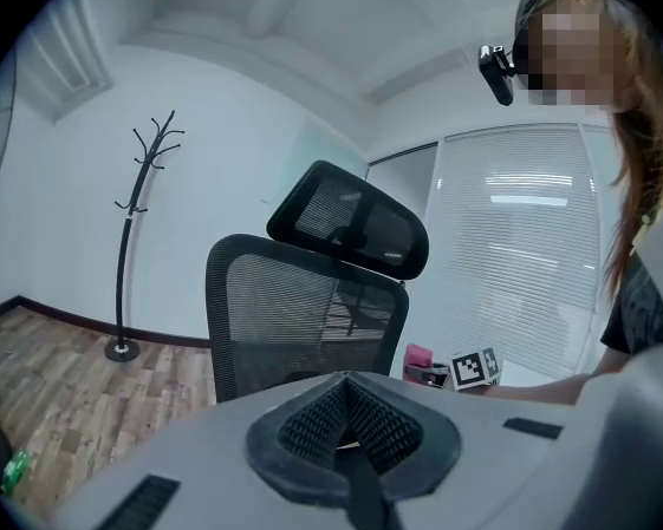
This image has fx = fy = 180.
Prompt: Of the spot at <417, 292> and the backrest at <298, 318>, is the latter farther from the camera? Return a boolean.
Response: false

